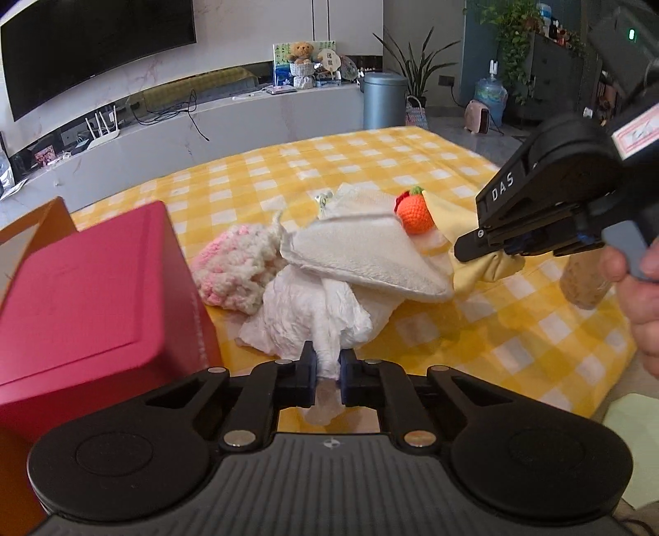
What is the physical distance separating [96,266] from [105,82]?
71.45 inches

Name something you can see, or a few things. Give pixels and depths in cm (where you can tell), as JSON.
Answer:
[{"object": "yellow checked cloth", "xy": [313, 173], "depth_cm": 41.8}, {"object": "orange carton", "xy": [37, 231]}, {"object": "cream towel", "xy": [371, 256]}, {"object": "red box", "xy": [90, 297], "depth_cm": 10.1}, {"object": "crumpled white tissue", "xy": [313, 313]}, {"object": "orange crocheted fruit", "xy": [415, 216], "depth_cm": 28.9}]

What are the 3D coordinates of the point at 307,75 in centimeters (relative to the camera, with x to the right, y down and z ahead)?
(-13.0, -111.3, 146.1)

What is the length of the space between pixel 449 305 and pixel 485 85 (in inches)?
97.16

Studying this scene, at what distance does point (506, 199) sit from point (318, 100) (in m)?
1.651

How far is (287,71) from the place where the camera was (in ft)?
4.900

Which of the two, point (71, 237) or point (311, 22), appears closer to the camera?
point (71, 237)

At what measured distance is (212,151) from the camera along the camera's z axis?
143.9cm

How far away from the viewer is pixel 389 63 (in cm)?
168.9

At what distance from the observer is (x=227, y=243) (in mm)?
248

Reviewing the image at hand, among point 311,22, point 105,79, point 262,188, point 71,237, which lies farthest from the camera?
point 311,22

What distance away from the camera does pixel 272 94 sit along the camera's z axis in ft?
4.610

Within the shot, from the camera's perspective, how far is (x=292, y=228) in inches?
12.81

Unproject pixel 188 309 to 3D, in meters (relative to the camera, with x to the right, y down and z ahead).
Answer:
(-0.073, 0.018, 0.145)

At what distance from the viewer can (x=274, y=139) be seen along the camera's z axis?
1537 millimetres

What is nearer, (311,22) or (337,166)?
(337,166)

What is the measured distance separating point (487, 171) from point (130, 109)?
1.764 meters

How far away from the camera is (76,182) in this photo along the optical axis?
45.68 inches
